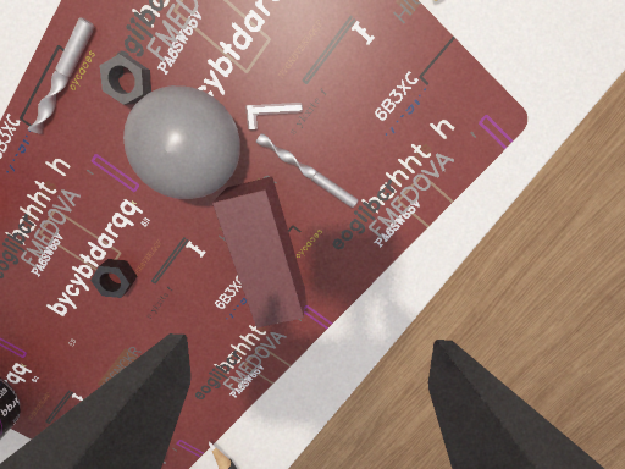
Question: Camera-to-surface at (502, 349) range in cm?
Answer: 118.5

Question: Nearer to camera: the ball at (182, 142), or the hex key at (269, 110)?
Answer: ball

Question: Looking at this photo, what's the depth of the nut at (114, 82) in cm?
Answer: 24.3

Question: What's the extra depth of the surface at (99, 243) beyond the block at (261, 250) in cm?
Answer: 4.4

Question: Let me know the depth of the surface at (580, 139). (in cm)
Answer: 95.8

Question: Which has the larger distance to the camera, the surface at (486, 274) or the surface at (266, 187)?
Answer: surface at (486, 274)

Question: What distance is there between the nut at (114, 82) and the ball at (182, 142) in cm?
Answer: 8.8

